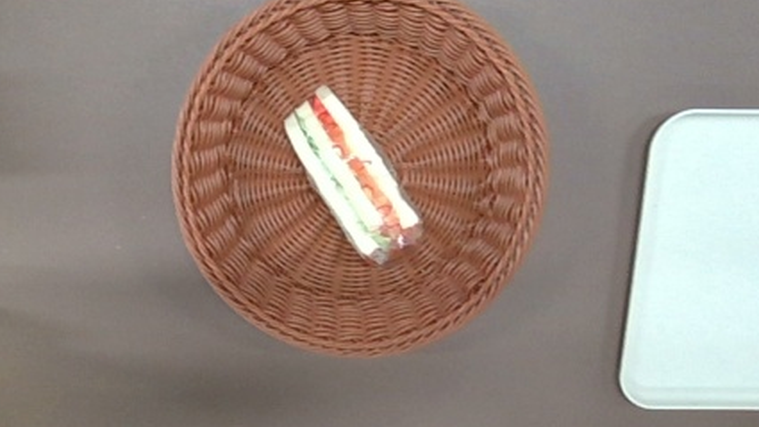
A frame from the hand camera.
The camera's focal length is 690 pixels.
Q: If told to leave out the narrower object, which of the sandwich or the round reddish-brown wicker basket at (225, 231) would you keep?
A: the round reddish-brown wicker basket
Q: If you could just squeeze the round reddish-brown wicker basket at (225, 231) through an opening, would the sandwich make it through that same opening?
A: yes
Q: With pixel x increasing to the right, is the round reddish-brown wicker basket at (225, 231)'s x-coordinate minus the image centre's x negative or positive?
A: negative
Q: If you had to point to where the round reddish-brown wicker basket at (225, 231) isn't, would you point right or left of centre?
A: right
